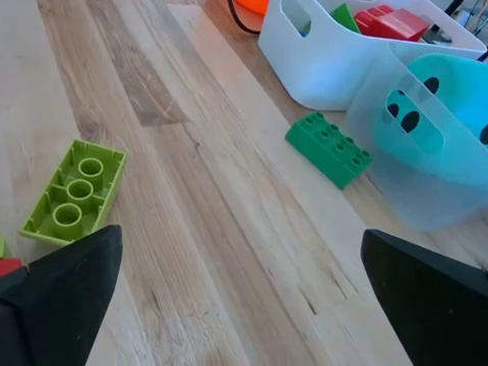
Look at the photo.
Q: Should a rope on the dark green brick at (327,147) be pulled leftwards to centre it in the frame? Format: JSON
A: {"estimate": "yes"}
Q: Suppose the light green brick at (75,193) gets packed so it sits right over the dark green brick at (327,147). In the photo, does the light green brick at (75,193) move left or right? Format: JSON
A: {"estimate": "right"}
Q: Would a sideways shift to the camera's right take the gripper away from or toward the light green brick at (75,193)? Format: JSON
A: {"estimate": "away from"}
